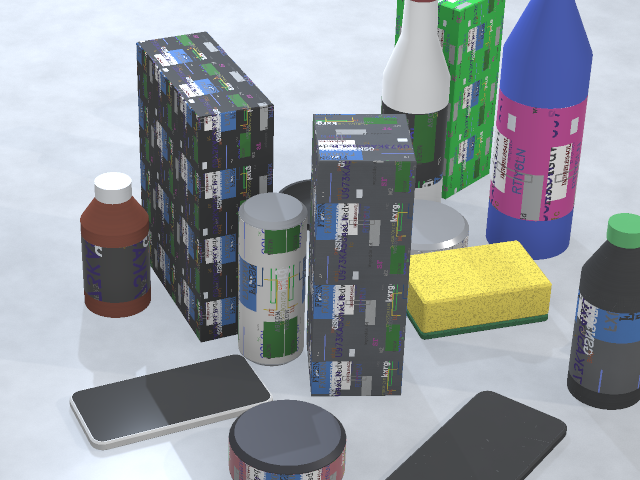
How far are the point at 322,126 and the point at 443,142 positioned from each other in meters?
0.28

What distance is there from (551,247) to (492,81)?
0.584 feet

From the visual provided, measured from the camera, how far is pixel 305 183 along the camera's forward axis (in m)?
1.53

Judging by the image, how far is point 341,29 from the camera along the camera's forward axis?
188.2 centimetres

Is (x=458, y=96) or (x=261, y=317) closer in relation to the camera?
(x=261, y=317)

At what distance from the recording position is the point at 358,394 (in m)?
1.28

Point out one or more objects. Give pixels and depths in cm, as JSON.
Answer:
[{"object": "sponge", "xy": [475, 290], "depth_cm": 135.1}, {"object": "phone", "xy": [168, 401], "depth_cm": 125.9}]

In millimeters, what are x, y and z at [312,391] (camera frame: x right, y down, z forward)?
(-6, 118, 1280)

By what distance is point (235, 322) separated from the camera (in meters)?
1.34

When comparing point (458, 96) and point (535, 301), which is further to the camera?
point (458, 96)

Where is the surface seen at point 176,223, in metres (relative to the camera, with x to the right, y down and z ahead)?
(-0.117, -0.013, 1.339)

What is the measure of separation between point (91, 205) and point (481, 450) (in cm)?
37.6

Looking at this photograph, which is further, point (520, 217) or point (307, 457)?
point (520, 217)

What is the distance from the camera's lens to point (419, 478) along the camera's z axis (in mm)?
1189

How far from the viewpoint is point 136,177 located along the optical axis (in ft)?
5.16

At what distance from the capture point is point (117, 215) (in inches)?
52.30

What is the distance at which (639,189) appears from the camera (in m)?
1.58

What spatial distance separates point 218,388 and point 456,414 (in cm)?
18.4
